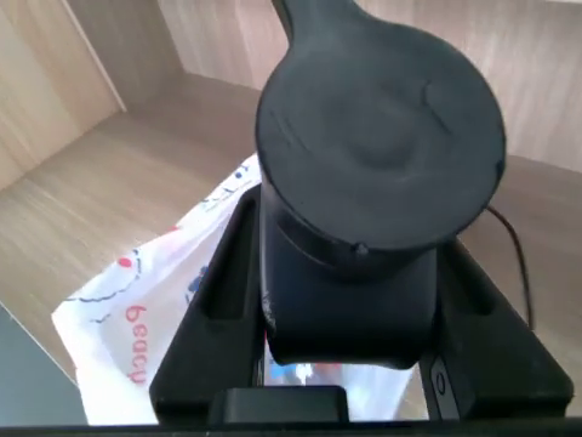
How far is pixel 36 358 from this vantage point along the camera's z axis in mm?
1220

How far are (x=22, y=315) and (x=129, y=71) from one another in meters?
0.41

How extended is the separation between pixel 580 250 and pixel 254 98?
52.7 centimetres

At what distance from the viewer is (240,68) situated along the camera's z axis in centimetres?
66.6

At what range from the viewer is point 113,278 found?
30.4cm

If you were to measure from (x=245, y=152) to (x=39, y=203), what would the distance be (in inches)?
12.08

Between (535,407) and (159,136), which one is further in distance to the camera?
(159,136)

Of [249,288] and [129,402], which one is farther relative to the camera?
[129,402]

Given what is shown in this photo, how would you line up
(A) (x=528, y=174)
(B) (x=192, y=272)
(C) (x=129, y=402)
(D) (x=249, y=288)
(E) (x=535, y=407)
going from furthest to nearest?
1. (A) (x=528, y=174)
2. (B) (x=192, y=272)
3. (C) (x=129, y=402)
4. (D) (x=249, y=288)
5. (E) (x=535, y=407)

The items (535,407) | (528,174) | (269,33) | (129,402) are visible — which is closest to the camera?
(535,407)

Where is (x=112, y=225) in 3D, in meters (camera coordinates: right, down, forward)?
(-0.232, 0.009, 0.514)

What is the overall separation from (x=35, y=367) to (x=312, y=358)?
1429mm

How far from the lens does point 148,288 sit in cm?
32.4

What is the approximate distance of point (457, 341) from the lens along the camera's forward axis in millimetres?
76

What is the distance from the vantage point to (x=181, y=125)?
678 millimetres

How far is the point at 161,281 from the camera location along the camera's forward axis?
0.33 meters

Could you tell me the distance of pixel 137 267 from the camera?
317 millimetres

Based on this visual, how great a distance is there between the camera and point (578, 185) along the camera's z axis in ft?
1.42

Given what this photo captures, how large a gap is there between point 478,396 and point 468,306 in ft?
0.08

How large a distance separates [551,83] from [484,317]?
407 mm

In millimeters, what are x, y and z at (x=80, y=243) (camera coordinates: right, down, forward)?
(-265, 31, 497)

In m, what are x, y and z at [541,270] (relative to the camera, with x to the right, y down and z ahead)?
(0.239, 0.049, 0.373)
